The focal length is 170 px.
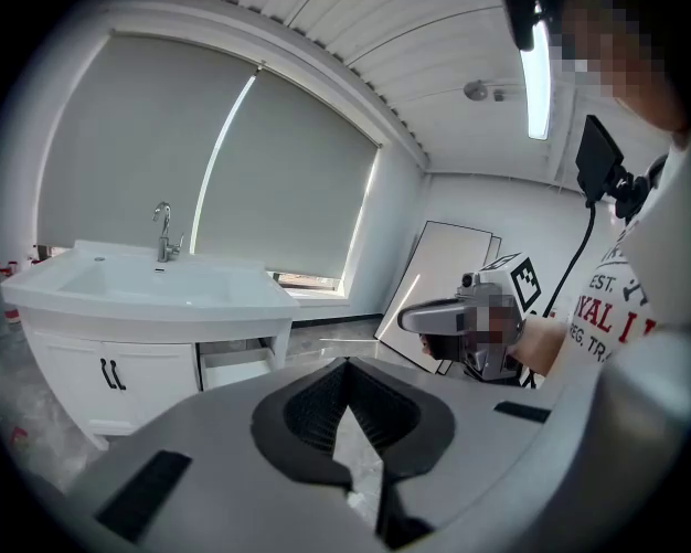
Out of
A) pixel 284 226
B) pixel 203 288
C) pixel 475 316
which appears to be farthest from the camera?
pixel 284 226

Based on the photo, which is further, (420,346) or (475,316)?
(420,346)

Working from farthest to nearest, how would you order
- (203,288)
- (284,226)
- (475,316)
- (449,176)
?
(449,176) → (284,226) → (203,288) → (475,316)

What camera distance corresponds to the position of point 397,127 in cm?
180.3

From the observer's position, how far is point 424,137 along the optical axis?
1.965 metres

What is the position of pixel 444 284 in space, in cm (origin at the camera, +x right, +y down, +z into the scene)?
(125.1, 9.7, 192.5)

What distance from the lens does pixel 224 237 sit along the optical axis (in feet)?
4.504

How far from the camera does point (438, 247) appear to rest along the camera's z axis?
6.905 feet

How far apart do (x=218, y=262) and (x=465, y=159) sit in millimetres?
3452

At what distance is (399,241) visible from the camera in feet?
8.877

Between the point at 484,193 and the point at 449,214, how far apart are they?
64.7 cm

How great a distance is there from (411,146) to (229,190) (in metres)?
2.549

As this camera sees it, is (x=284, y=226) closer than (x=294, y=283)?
Yes

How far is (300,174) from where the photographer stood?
1.619m

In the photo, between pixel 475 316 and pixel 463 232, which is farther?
pixel 463 232

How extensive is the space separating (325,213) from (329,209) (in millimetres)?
83

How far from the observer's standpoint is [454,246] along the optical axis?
1.979 metres

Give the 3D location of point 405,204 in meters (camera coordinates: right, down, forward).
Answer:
(0.994, -1.194, 2.548)

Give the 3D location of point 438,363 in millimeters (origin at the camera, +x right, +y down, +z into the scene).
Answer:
(1087, 1020, 1660)

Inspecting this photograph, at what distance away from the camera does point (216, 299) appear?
0.443m

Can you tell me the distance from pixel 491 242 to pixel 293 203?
2.522 metres

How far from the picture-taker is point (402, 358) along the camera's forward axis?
1901 mm

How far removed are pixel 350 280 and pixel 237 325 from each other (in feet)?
6.256
